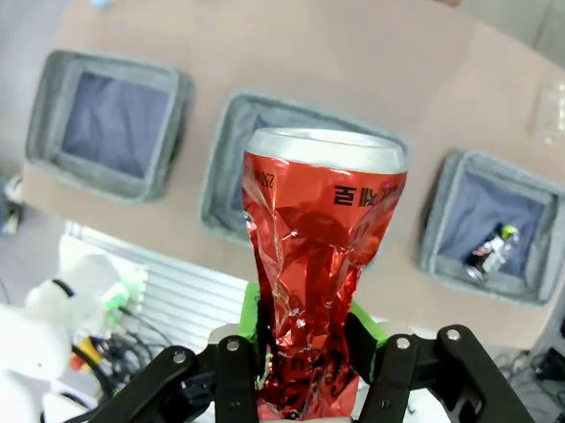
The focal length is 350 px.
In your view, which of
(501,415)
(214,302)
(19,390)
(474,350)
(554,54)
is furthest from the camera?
(554,54)

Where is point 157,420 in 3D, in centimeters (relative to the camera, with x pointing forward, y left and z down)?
(8.6, 3.7, 6.1)

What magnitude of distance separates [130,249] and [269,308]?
2.404 ft

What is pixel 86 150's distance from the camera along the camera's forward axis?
1.913 feet

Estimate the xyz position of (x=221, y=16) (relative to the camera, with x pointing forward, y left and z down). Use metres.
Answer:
(0.543, 0.108, -0.341)

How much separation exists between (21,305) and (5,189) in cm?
66.5

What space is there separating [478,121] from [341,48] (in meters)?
0.278

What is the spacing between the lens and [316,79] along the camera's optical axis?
55.5 cm

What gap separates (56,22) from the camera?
4.361 ft

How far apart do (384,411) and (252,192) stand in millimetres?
71

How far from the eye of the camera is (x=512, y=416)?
0.066 m

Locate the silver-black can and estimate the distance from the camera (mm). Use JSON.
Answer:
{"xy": [490, 252], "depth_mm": 544}

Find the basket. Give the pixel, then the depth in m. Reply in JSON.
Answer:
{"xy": [433, 235], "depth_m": 0.528}

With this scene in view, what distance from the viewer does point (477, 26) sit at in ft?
1.706

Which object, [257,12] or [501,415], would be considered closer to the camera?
[501,415]

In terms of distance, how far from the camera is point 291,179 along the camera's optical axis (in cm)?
9.2

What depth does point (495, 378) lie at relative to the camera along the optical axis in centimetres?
7.9

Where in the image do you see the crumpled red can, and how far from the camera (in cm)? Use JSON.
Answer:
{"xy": [316, 254], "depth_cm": 9.9}

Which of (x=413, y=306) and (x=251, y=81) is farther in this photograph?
(x=413, y=306)

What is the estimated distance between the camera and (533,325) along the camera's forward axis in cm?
60.6
